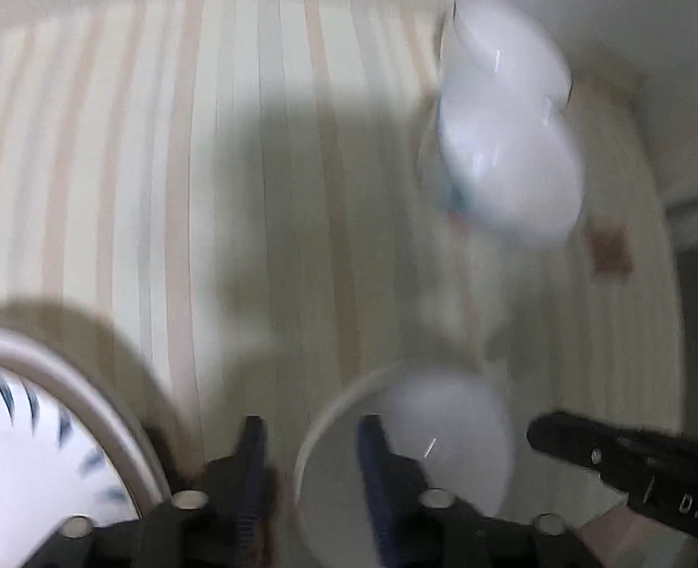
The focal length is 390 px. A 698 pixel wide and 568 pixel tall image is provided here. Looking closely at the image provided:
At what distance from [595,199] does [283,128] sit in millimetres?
292

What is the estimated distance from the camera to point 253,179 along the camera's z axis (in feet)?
0.713

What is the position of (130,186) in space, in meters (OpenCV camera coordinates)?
(-0.126, -0.061, 0.195)

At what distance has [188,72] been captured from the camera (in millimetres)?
217

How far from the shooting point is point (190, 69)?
0.714 ft

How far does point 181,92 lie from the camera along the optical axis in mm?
213

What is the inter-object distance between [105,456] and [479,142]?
0.822ft

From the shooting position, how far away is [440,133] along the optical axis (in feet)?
0.631

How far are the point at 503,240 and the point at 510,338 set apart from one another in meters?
0.070

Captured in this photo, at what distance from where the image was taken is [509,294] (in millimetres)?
258

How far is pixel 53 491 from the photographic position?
5.46 inches

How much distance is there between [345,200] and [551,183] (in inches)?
5.08

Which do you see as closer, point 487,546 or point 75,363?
point 487,546

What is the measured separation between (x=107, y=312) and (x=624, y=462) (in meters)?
0.251

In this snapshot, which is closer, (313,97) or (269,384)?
(269,384)

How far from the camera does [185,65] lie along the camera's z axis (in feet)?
0.712

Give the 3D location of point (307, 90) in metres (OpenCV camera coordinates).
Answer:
(-0.025, -0.133, 0.239)

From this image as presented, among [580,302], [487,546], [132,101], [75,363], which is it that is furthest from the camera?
[580,302]

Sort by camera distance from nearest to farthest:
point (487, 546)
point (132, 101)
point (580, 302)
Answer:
point (487, 546) < point (132, 101) < point (580, 302)

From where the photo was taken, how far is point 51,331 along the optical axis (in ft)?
0.551

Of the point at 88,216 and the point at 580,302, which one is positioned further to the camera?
the point at 580,302

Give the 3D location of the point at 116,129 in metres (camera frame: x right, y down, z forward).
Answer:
(-0.142, -0.102, 0.197)

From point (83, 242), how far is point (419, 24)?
31.8cm
